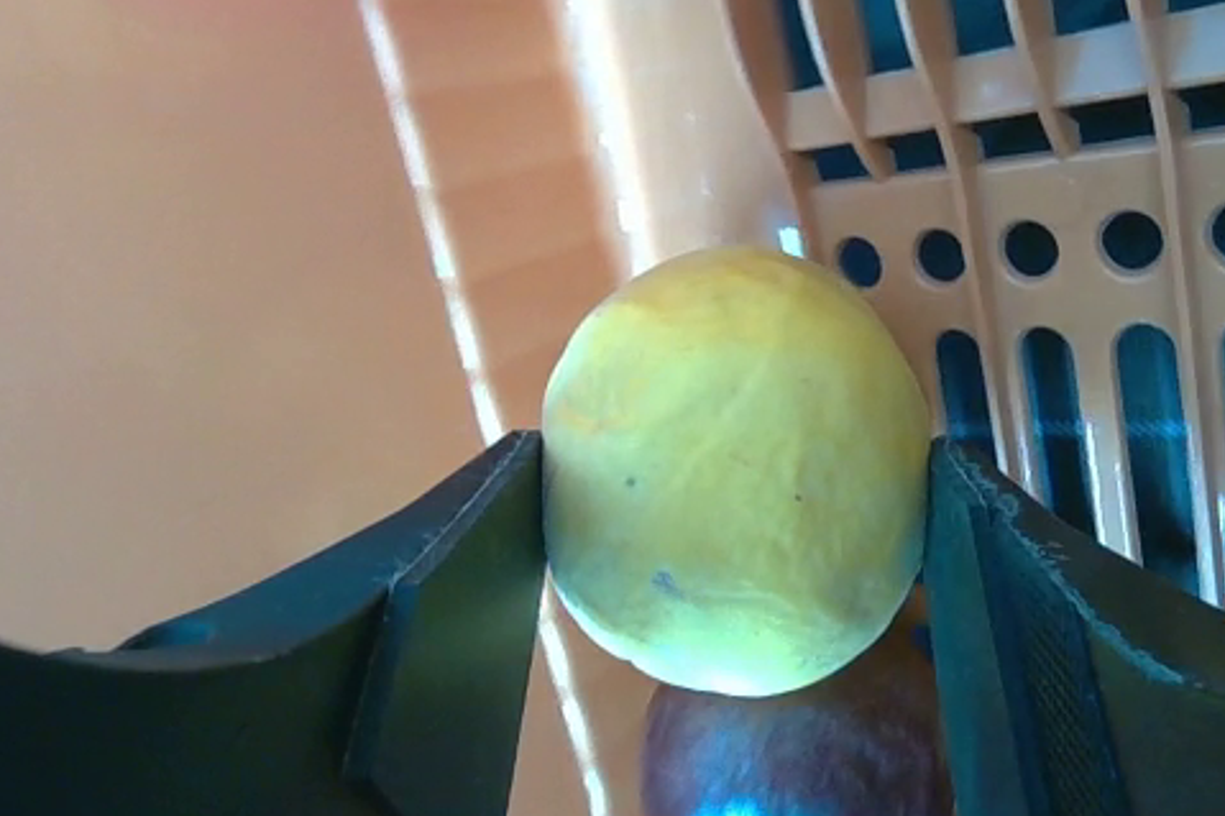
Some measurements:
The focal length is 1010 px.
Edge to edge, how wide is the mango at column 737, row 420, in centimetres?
5
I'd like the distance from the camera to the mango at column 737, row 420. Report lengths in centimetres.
12
